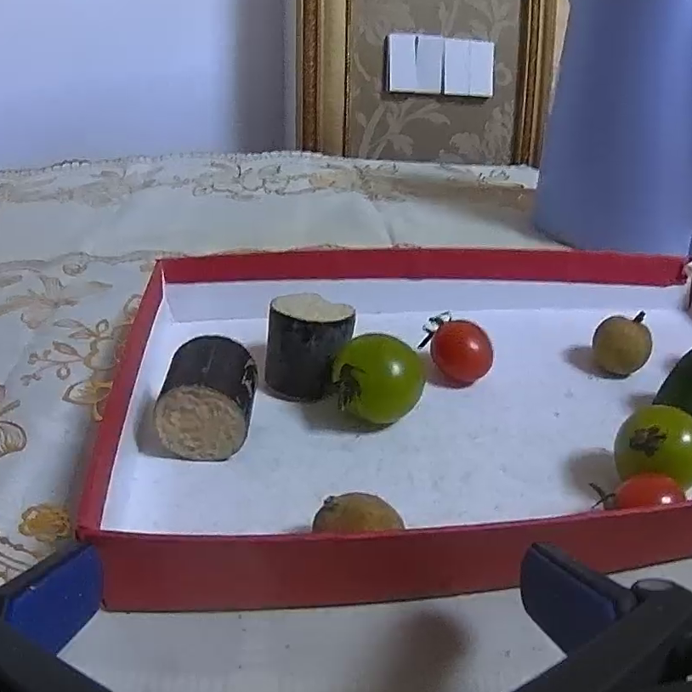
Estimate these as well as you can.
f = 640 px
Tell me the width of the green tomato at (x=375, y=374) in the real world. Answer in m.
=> Around 0.035 m across.
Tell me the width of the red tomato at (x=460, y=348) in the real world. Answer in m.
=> Around 0.028 m across.
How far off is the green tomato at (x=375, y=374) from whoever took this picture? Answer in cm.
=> Its depth is about 23.1 cm.
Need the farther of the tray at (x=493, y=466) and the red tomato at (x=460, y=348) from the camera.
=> The red tomato is more distant.
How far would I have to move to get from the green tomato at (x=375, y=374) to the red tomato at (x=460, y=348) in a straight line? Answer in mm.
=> Close to 53 mm.
